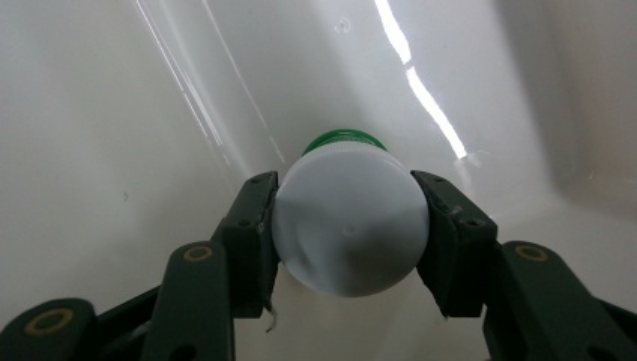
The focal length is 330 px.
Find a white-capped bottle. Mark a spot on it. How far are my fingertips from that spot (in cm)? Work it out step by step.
Where the fingertips would meet: pixel (343, 199), depth ≈ 11.2 cm
White-capped bottle: pixel (349, 221), depth ≈ 8.1 cm
Ahead = object depth - fingertip depth = 8.1 - 11.2 = -3.1 cm
Right of the fingertips ≈ -0.1 cm
Down from the fingertips ≈ 0.4 cm
Distance = √(ahead² + right² + down²) = √((-3.1)² + (-0.1)² + 0.4²) = 3.1 cm
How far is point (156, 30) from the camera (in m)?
0.138
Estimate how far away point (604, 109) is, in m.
0.127
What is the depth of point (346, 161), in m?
0.080
